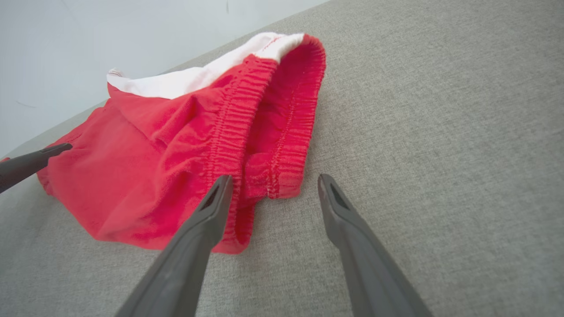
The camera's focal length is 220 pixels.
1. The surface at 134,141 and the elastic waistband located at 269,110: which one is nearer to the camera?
The elastic waistband located at 269,110.
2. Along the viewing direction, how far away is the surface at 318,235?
~0.109 metres.
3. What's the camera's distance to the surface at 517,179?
~0.095 metres.
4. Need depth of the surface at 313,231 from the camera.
~0.111 metres.
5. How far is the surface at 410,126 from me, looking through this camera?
~0.125 metres.
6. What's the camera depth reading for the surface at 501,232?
~0.088 metres.
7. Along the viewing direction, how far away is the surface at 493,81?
~0.124 metres.
